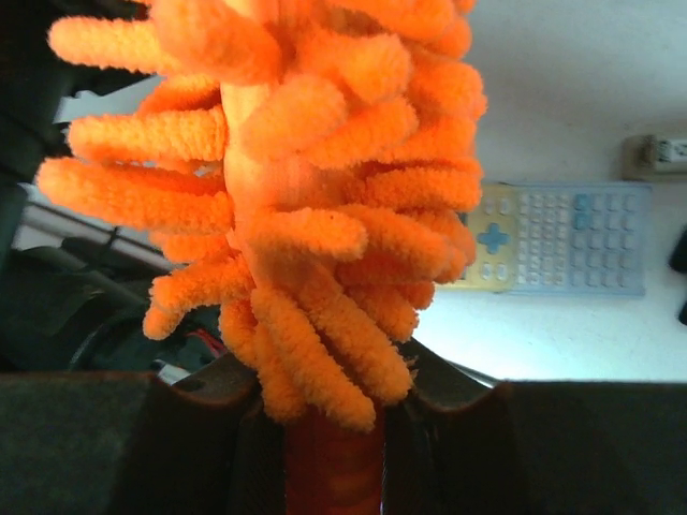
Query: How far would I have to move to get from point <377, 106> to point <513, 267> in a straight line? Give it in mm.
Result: around 263 millimetres
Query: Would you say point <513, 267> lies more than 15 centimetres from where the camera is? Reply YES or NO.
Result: YES
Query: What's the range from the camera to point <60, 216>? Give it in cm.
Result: around 36.4 centimetres
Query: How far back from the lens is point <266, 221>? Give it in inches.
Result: around 2.8 inches
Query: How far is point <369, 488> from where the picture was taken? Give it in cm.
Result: around 8.6 centimetres
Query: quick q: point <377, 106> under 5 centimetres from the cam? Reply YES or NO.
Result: NO
